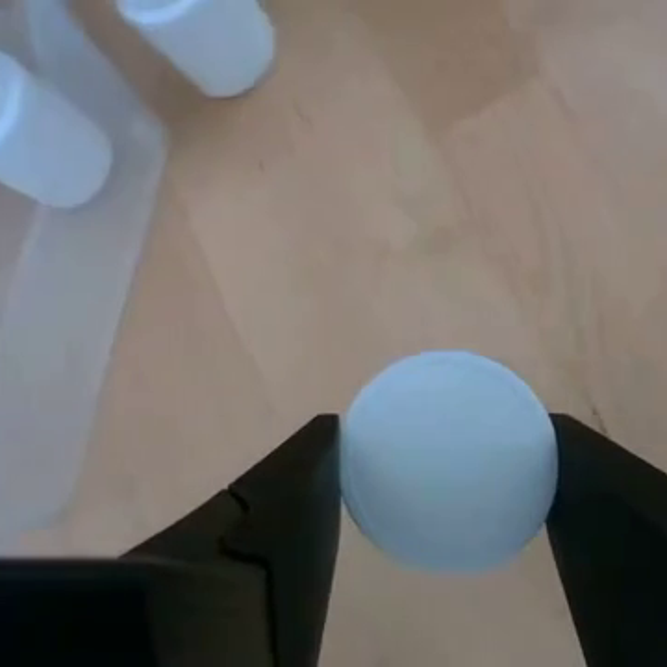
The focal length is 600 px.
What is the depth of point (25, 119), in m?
0.195
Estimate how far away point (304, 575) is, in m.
0.078
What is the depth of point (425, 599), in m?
0.192
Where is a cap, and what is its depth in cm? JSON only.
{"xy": [445, 454], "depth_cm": 9.3}
